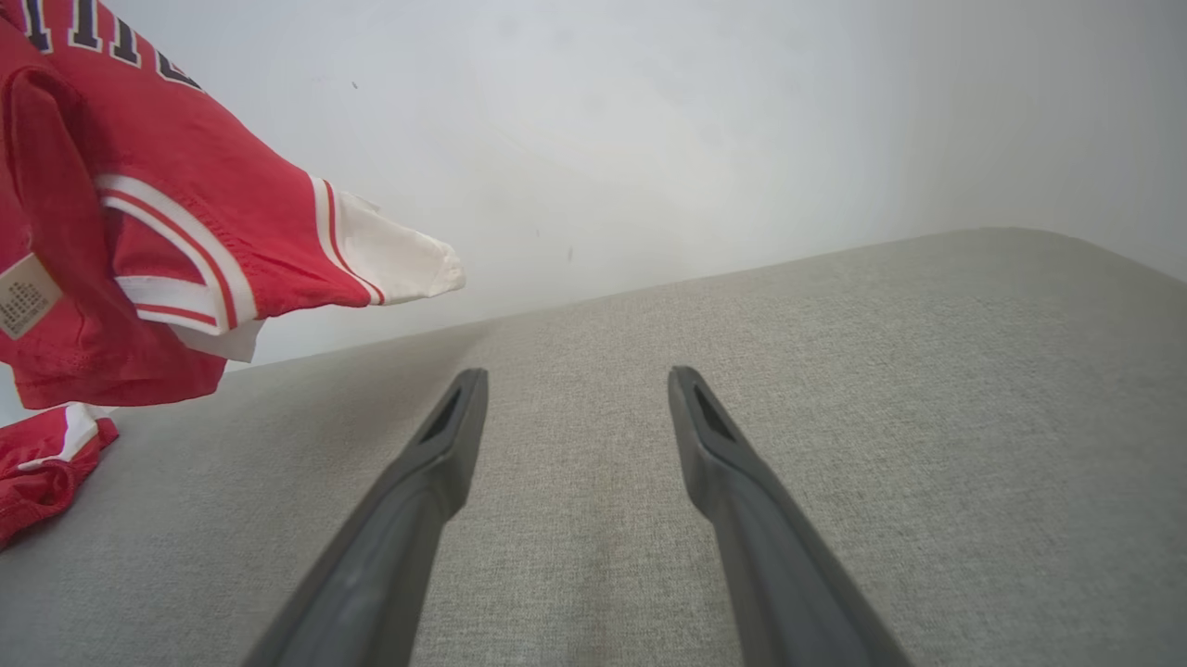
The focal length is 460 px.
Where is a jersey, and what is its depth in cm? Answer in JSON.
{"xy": [245, 244], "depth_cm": 21.5}
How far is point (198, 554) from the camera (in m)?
0.238
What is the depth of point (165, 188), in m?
0.197
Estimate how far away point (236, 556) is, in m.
0.231
